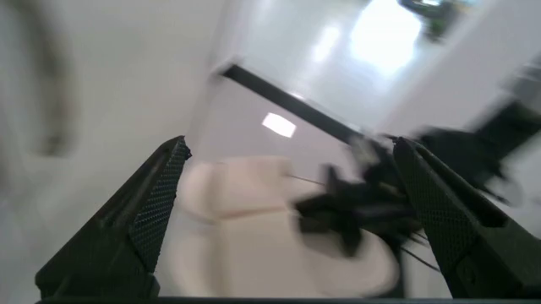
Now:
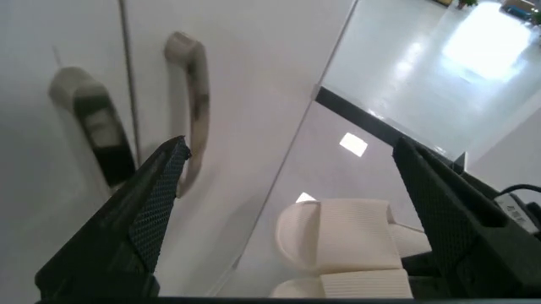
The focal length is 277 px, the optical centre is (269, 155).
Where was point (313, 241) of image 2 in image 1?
[222, 204]
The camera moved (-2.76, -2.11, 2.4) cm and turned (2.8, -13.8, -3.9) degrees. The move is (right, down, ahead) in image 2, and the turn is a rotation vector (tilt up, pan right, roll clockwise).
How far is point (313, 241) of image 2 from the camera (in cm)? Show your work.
Match in image 1: (222, 204)
Lens distortion: small
Corrected for the turn = (222, 204) rotated by (-2.8, 13.8, 3.9) degrees = (285, 216)
Parallax in x = 285 - 313 = -28 px
Pixels from centre = 285 - 269 = 16 px
Depth = (focal length * move right - pixels from centre * move ahead) / parallax = (277 * (-2.76) - 16 * 2.4) / (-28) = (-764.52 - 38.4) / (-28) = -802.92 / (-28) = 28.7 cm
